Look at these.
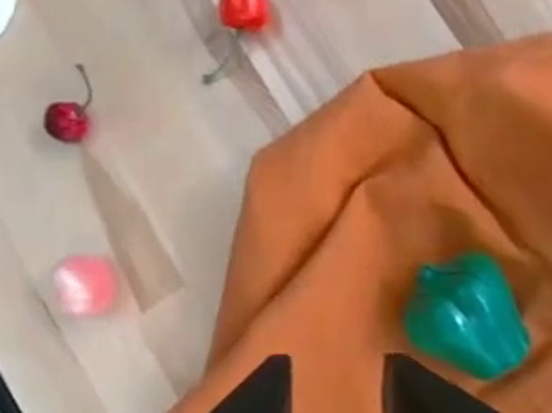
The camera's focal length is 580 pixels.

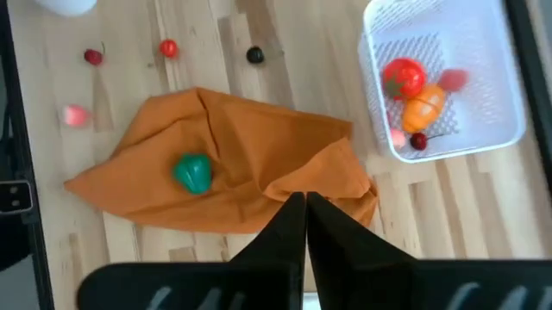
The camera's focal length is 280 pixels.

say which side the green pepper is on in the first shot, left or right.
Right.
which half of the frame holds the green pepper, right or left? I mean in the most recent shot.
Left.
